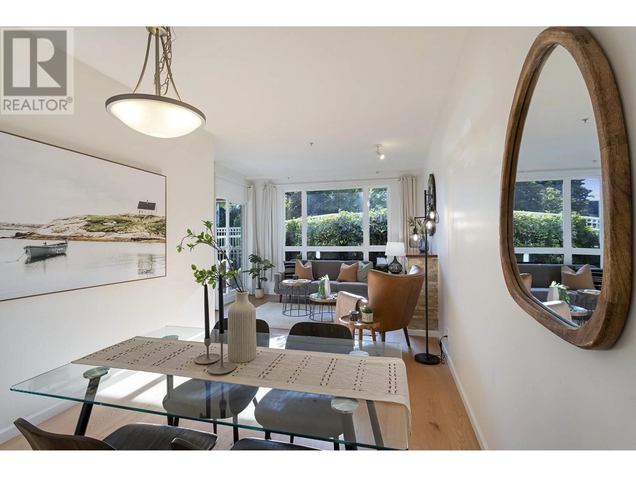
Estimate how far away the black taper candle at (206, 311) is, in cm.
131.4
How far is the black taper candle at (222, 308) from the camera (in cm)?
136.3
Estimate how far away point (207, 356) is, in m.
1.390
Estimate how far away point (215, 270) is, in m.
1.269
